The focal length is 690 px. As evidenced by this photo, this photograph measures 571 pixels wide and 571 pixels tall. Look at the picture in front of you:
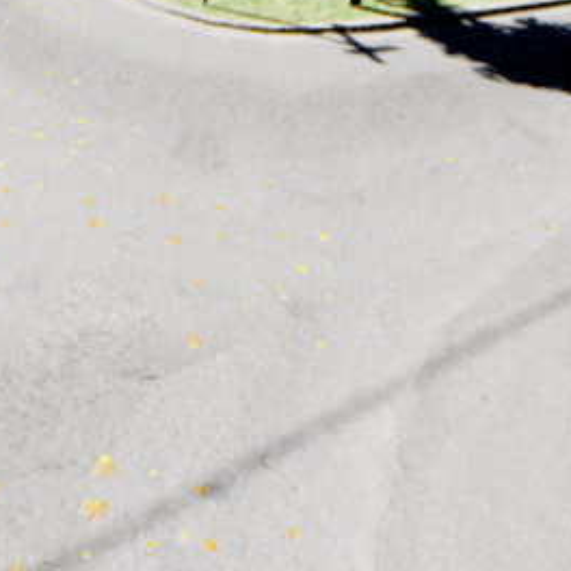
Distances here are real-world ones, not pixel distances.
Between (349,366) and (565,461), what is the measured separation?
1.85m

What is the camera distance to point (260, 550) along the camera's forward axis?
4536 mm

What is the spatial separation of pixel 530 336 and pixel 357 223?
79.2 inches

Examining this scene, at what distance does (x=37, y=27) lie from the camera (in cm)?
869

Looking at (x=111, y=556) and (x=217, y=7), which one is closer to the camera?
(x=111, y=556)

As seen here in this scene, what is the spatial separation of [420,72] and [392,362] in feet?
18.6

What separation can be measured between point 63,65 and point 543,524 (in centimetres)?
699

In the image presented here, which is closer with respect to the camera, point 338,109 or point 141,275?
point 141,275

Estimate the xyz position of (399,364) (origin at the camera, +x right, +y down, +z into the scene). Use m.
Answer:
(0.97, 0.66, 5.89)

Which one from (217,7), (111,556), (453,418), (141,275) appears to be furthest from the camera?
(217,7)

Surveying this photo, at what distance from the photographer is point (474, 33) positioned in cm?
1146

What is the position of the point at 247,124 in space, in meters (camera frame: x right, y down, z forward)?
(-0.44, -1.90, 8.05)

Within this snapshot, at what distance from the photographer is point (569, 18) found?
1289 centimetres

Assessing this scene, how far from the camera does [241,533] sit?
4.59 m

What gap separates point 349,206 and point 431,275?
3.89 feet

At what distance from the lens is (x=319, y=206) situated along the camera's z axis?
722cm

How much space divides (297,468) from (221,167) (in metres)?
3.57

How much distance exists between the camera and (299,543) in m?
4.62

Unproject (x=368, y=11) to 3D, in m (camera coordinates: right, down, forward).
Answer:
(1.34, -4.39, 10.93)

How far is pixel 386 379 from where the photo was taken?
575 centimetres

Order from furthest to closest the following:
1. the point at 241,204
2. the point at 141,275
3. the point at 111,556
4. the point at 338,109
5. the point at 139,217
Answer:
the point at 338,109 > the point at 241,204 > the point at 139,217 > the point at 141,275 > the point at 111,556

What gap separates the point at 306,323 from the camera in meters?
6.02

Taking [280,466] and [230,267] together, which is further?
[230,267]
